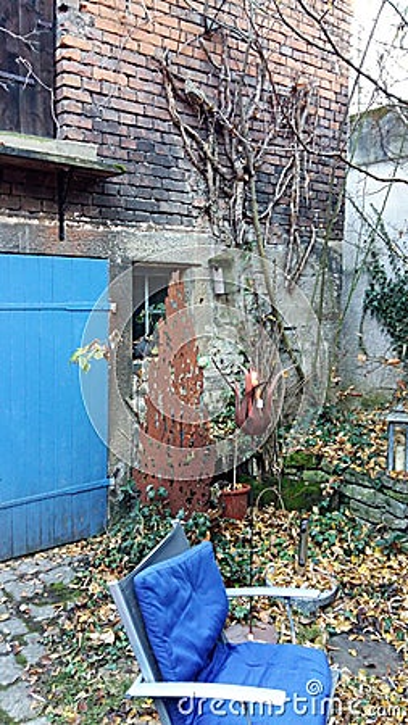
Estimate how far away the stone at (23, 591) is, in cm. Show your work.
Edges: (4, 590), (42, 588)
Physical size ≈ 24.1 cm
Size in the image = sqrt((42 - 4)^2 + (590 - 588)^2) = 38 px
Focal length ≈ 590 px
Distance from the camera = focal length * physical size / size in the image = 590 * 24.1 / 38 = 374.2 cm
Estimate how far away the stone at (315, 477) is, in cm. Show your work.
Edges: (301, 475), (329, 478)
Physical size ≈ 21.8 cm
Size in the image = sqrt((329 - 301)^2 + (478 - 475)^2) = 28 px
Distance from the camera = focal length * physical size / size in the image = 590 * 21.8 / 28 = 459.4 cm
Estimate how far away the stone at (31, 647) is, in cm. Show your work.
Edges: (33, 633), (33, 664)
Physical size ≈ 16.3 cm
Size in the image = 664 - 633 = 31 px
Distance from the camera = focal length * physical size / size in the image = 590 * 16.3 / 31 = 310.2 cm
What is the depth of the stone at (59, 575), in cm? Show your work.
Edges: (43, 583), (73, 571)
Physical size ≈ 21.1 cm
Size in the image = sqrt((73 - 43)^2 + (583 - 571)^2) = 32 px
Distance from the camera = focal length * physical size / size in the image = 590 * 21.1 / 32 = 389.0 cm
